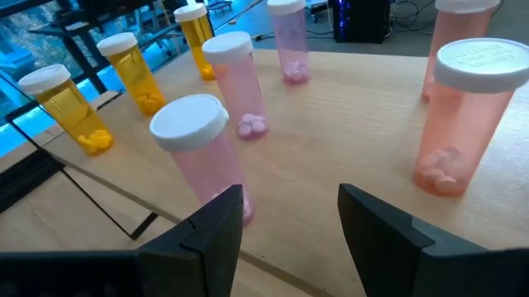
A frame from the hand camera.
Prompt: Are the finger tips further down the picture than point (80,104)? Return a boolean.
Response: True.

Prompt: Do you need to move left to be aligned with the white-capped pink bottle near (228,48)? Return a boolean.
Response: true

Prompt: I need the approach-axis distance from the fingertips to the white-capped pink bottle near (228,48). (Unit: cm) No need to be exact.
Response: About 5 cm along the axis.

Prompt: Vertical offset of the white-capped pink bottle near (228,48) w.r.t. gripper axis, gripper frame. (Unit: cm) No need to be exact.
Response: A correction of 6 cm up.

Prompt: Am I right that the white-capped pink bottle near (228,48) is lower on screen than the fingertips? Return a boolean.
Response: False.

